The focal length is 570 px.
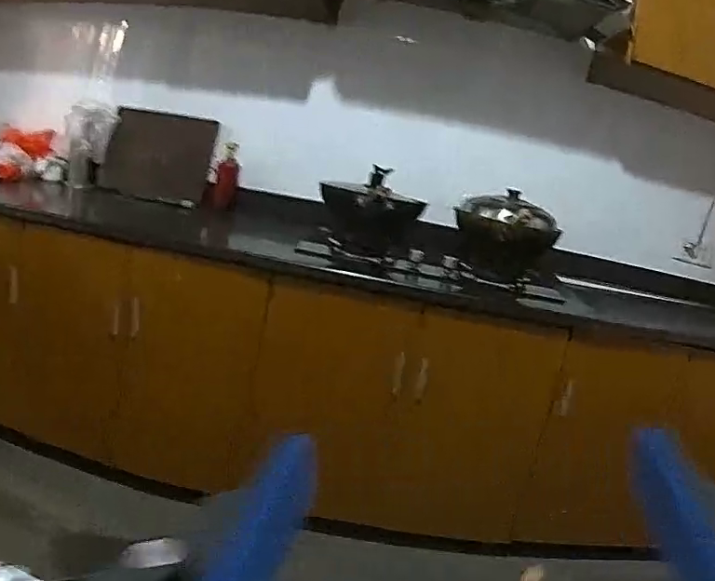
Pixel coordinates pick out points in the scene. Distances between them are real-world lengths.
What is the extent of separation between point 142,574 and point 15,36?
261.0 centimetres

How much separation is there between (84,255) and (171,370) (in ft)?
1.288

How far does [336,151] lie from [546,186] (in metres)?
0.732

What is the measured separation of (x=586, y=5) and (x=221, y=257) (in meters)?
1.225

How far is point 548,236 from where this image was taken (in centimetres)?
156.2

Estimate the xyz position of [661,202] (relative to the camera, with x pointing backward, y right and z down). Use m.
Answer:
(-1.853, 1.089, -0.325)

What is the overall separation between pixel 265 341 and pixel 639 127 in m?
1.466

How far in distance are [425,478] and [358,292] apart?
538 millimetres

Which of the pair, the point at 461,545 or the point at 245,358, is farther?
the point at 461,545

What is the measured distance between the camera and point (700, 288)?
1871 millimetres

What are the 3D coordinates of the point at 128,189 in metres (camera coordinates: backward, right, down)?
(-1.914, -0.829, -0.349)

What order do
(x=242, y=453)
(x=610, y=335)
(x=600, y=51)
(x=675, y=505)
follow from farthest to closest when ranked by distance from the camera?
(x=600, y=51) → (x=242, y=453) → (x=610, y=335) → (x=675, y=505)

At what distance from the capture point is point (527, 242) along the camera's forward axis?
5.099 feet

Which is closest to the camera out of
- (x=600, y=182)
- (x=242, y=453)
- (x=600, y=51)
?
(x=242, y=453)

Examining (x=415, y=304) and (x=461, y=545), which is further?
(x=461, y=545)

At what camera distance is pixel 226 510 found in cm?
10.4

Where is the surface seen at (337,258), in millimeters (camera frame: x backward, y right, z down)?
(-1525, -54, -85)

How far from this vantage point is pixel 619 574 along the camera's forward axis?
1.455 meters

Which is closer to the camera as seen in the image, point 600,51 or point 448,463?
point 448,463

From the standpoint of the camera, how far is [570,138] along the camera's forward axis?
1.847 meters

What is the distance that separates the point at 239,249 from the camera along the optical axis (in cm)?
143.7

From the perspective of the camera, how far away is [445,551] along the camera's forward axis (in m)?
1.561

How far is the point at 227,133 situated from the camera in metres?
1.938
